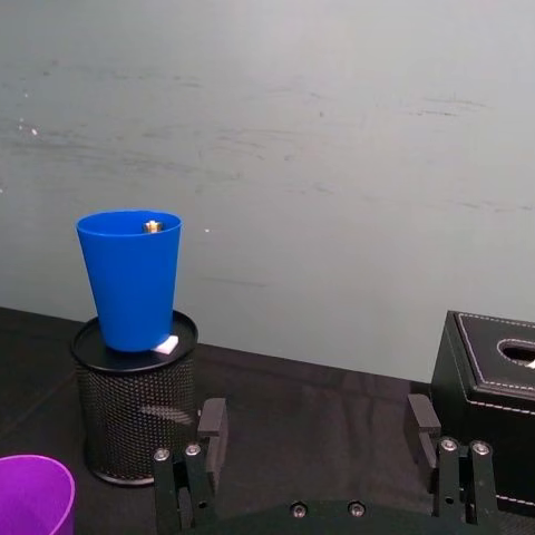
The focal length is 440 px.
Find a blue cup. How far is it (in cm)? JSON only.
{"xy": [132, 262], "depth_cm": 25.3}
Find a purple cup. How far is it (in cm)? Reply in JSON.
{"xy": [20, 495], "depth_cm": 20.8}
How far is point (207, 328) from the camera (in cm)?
84.0
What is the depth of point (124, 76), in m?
0.709
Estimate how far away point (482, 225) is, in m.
0.685
